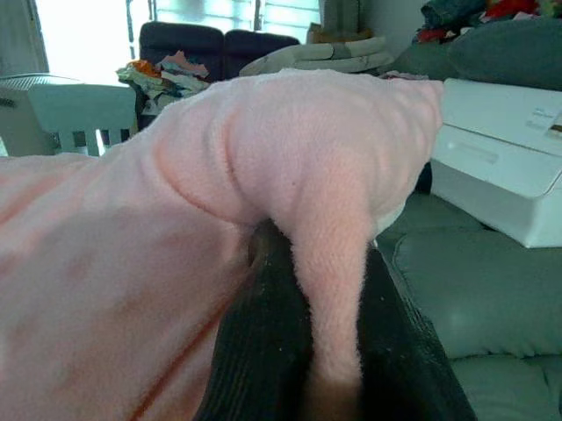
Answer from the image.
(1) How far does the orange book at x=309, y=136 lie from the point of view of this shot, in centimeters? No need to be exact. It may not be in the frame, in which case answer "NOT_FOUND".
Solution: NOT_FOUND
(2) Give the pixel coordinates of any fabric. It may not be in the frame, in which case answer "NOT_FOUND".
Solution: x=328, y=254
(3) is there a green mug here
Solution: no
